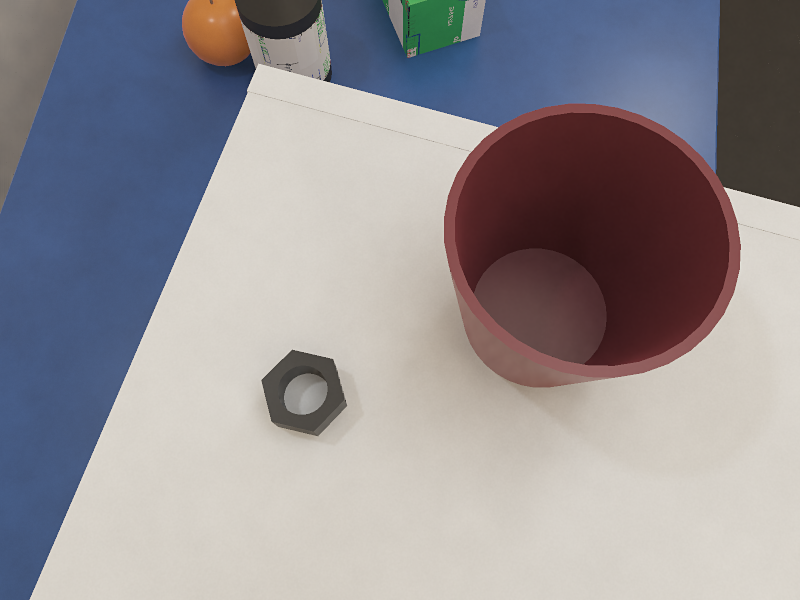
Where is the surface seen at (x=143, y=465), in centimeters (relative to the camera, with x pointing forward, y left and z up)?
(24.6, 9.0, -5.8)

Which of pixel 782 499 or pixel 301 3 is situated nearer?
pixel 782 499

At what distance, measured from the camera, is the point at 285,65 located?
0.555 m

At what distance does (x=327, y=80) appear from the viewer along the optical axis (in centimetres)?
60.6

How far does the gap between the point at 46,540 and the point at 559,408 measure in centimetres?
41.7

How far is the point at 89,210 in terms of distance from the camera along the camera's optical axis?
1.892 feet

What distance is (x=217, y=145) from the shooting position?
0.595 m

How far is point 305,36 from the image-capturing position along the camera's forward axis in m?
0.533

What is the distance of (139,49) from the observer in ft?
2.048

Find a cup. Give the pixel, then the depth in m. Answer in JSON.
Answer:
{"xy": [588, 246], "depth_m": 0.254}

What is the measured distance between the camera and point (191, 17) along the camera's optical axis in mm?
571

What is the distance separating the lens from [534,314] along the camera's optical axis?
0.848ft

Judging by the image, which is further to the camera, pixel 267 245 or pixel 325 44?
pixel 325 44

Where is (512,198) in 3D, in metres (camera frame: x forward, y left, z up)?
(0.231, -0.037, 0.033)

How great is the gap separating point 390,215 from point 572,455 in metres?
0.112

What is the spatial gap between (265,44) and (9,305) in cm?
28.6

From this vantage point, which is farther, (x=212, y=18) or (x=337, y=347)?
(x=212, y=18)

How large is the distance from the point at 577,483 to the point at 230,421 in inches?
4.88
